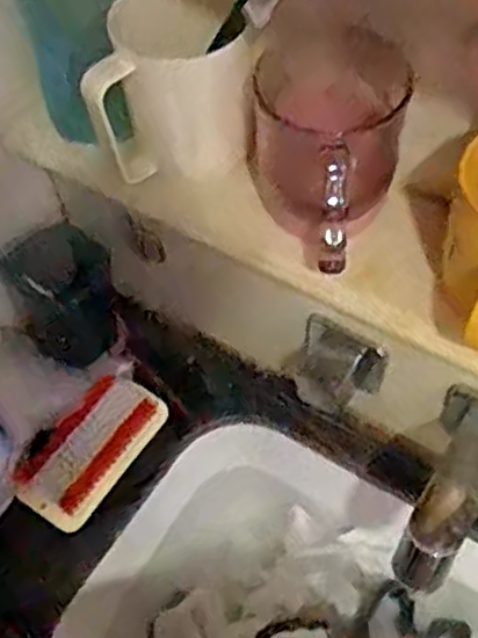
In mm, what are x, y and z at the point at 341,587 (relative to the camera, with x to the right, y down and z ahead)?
(85, 222, 605)

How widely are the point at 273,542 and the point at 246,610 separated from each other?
6.4 cm

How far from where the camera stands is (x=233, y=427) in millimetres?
635

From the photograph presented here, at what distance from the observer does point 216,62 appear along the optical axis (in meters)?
0.422

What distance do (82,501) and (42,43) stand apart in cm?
33.3

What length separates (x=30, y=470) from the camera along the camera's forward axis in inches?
22.87

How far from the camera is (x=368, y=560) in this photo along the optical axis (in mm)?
610

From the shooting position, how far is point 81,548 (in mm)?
580

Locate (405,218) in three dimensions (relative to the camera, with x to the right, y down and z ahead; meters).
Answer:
(0.101, -0.060, 0.458)

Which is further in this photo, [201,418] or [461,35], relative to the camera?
[201,418]

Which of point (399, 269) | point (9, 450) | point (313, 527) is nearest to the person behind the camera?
point (399, 269)

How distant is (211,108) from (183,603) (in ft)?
1.295

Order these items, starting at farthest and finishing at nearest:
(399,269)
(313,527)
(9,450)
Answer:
(313,527) → (9,450) → (399,269)

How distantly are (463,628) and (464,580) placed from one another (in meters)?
0.041

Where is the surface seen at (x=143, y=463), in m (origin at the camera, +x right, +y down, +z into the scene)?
(-0.079, 0.120, 0.610)

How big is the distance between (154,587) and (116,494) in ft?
0.314

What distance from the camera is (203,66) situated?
1.391 feet

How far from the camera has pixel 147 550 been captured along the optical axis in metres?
0.619

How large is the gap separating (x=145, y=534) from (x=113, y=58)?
0.377 metres

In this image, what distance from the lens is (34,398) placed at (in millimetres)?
592

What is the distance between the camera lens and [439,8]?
15.18 inches

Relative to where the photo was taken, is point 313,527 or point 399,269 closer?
point 399,269

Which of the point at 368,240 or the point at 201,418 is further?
the point at 201,418
